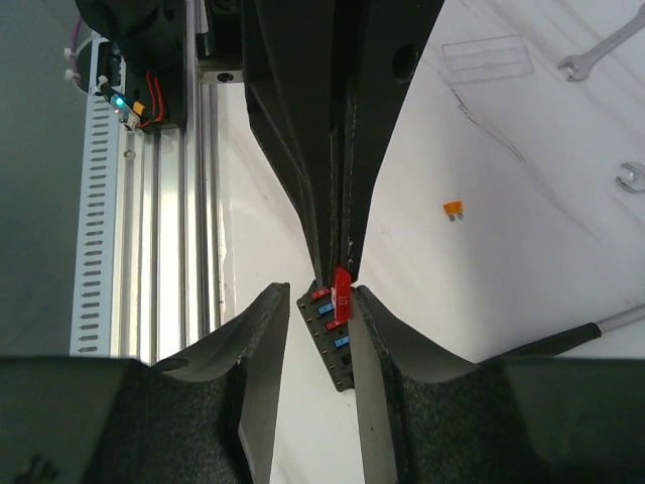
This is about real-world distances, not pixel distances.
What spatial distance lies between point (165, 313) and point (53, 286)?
0.414 feet

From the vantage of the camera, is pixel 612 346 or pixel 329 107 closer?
pixel 329 107

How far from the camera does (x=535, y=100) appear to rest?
17.51 inches

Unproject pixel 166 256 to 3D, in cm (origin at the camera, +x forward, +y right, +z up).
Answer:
(41.3, -16.6, -1.3)

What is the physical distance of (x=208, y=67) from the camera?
15.3cm

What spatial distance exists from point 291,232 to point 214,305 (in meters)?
0.107

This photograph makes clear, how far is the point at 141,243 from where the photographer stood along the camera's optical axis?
41.7cm

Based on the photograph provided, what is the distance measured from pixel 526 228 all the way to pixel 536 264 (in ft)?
0.126

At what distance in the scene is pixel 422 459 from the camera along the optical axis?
5.4 cm

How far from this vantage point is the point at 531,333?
1.226 feet

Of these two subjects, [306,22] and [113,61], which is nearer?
[306,22]

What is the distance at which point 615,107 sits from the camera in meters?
0.437

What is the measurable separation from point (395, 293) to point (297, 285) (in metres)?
0.097

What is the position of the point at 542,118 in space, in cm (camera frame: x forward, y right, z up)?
(43.8, 24.3, 14.1)

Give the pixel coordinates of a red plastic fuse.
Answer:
(343, 292)

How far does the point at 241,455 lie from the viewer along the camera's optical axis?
6.7 centimetres

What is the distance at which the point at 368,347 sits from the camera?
0.281 feet

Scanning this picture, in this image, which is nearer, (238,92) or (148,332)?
(148,332)
